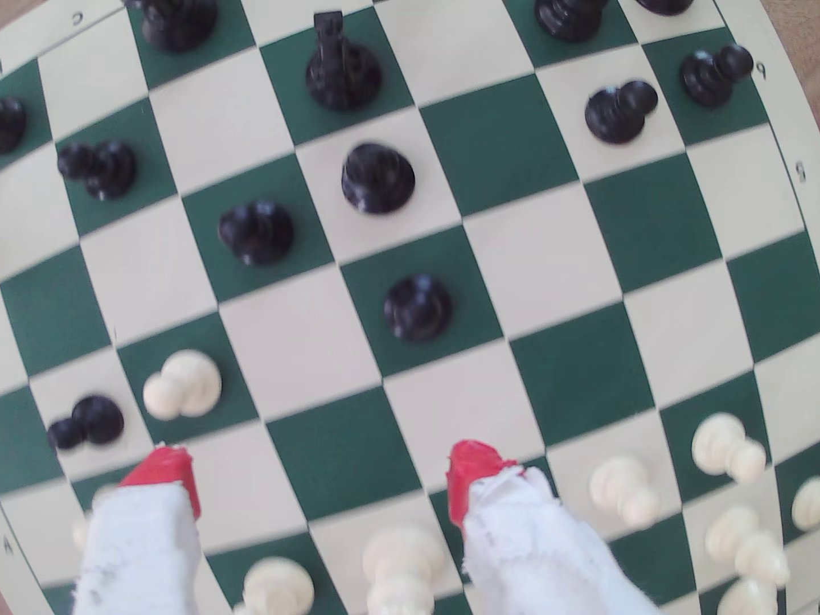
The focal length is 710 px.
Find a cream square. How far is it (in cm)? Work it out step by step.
Location: (361, 233)
Edges: (316, 207), (439, 162)
Span in pixels = sqrt((439 - 316)^2 + (207 - 162)^2) = 131 px
Actual span: about 3.7 cm
Depth = focal length * actual span / span in pixels = 710 * 3.7 / 131 = 20.1 cm
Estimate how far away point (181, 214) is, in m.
0.20
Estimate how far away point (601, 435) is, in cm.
19.9
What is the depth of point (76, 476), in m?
0.21
